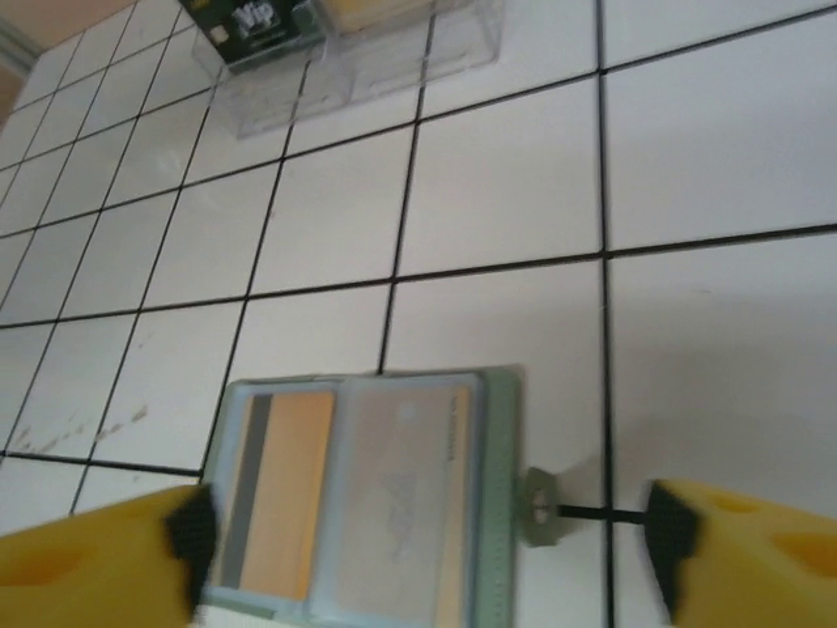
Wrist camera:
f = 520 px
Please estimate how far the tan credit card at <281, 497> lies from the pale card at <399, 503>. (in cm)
Approximately 5.9 centimeters.
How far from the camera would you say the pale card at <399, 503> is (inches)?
Approximately 7.9 inches.
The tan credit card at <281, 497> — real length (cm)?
Approximately 8.6 centimeters.
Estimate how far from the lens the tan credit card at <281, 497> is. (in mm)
Approximately 227 millimeters.
